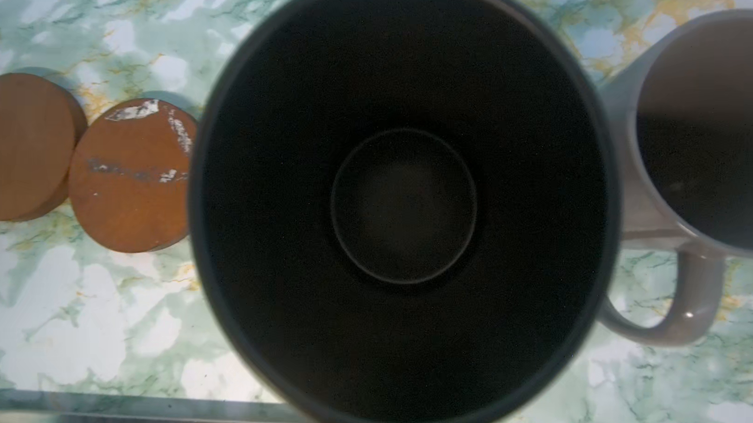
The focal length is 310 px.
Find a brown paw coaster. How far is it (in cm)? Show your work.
Pixel: (130, 160)
Endpoints: (124, 251), (136, 99)
Span in pixels = sqrt((136 - 124)^2 + (251 - 99)^2) = 152 px
Actual span: about 10.8 cm
Depth = focal length * actual span / span in pixels = 310 * 10.8 / 152 = 22.0 cm
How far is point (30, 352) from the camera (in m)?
0.233
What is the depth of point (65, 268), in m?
0.238
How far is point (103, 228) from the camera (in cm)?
22.8
